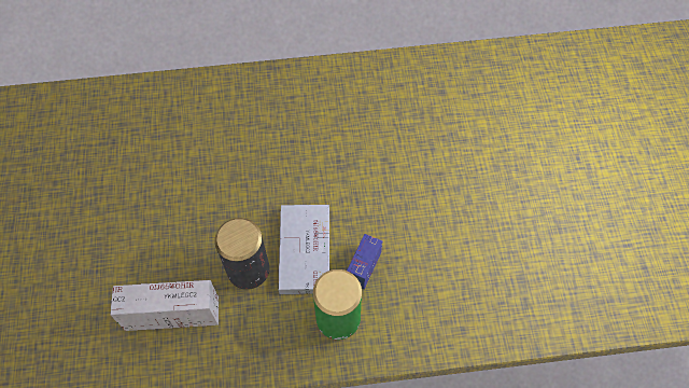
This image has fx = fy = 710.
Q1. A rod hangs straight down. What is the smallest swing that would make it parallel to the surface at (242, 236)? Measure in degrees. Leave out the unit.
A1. 90

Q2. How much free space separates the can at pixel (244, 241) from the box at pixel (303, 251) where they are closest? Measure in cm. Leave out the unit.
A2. 1.6

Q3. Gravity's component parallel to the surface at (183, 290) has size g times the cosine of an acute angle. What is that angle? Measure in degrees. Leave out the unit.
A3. 90

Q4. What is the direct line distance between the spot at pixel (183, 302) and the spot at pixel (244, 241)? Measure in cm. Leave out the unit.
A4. 12.2

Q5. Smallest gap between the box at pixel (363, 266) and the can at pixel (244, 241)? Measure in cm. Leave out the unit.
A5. 12.0

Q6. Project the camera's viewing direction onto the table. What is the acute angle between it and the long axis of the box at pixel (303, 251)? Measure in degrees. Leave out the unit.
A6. 0

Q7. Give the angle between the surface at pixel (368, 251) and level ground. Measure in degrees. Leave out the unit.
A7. 1

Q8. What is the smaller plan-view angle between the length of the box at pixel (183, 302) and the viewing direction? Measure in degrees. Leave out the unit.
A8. 87

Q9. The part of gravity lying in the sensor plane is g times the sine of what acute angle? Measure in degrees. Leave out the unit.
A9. 28

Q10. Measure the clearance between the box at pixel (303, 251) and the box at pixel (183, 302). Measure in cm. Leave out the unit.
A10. 9.2

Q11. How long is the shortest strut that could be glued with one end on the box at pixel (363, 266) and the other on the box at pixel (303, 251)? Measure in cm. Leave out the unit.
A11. 2.6

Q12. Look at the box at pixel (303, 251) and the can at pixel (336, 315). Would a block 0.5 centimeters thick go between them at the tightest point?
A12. Yes.

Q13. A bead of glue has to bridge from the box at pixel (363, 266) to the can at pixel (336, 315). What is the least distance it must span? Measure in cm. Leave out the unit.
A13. 2.5

